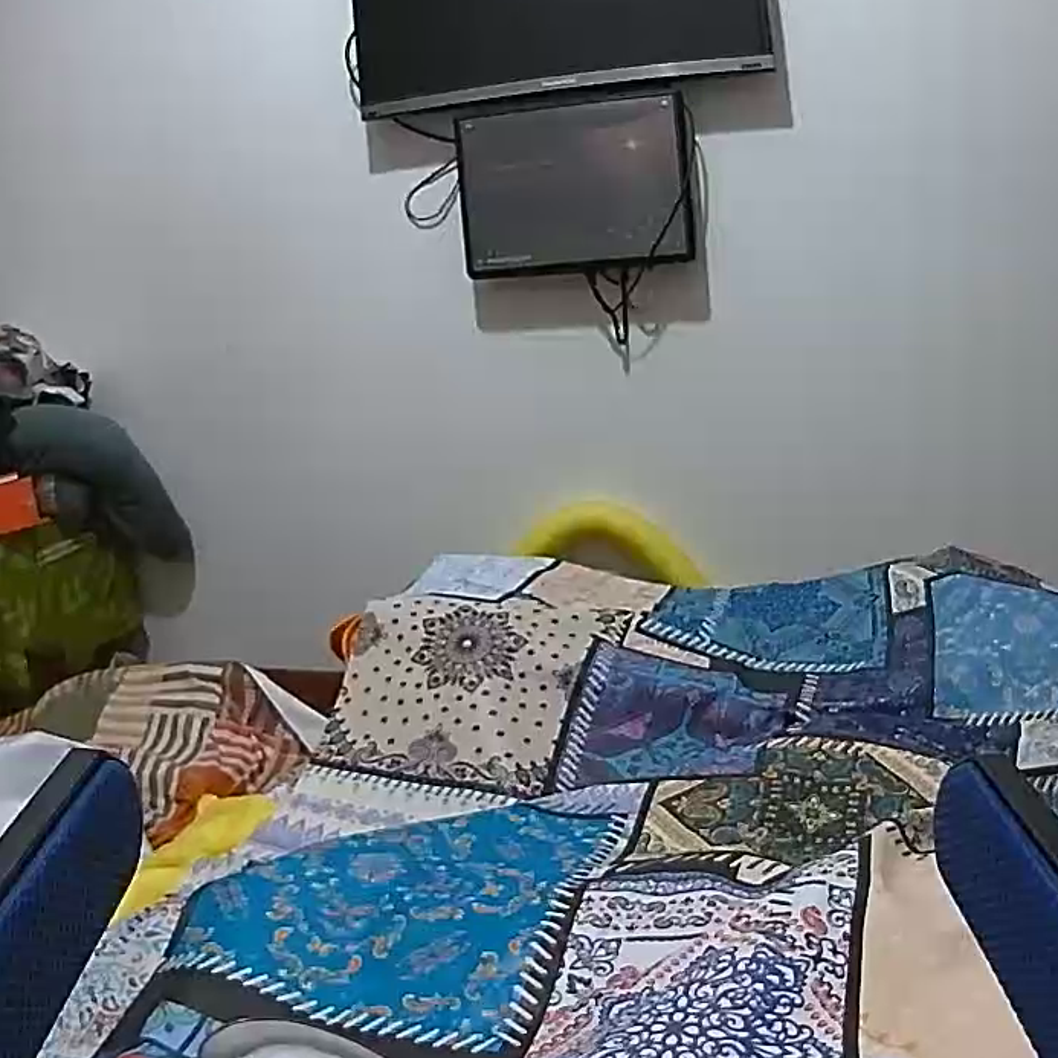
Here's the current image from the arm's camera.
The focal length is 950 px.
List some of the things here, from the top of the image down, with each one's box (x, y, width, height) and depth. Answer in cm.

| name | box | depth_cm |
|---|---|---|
| small black monitor | [456, 90, 240, 188] | 151.5 |
| yellow curved object | [518, 499, 189, 87] | 169.2 |

